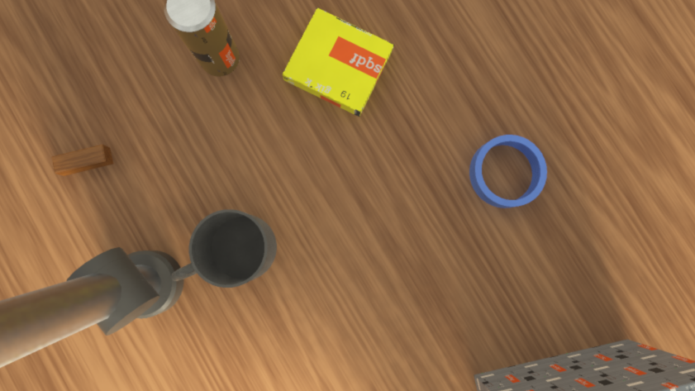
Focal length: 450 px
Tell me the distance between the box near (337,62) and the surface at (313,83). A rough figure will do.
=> They're about 4 centimeters apart.
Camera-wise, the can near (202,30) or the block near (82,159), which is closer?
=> The can is closest.
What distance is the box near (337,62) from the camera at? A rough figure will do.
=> I'd say 58 centimeters.
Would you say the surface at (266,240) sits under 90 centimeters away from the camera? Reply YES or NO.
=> YES
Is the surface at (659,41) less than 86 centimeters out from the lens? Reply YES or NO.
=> YES
